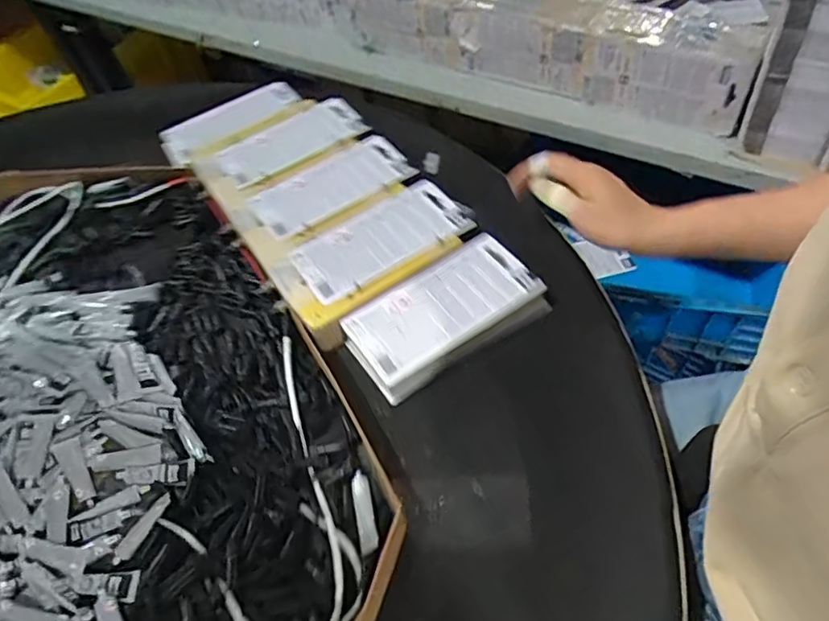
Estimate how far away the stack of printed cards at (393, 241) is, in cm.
59.9
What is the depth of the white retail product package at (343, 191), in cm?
68.2
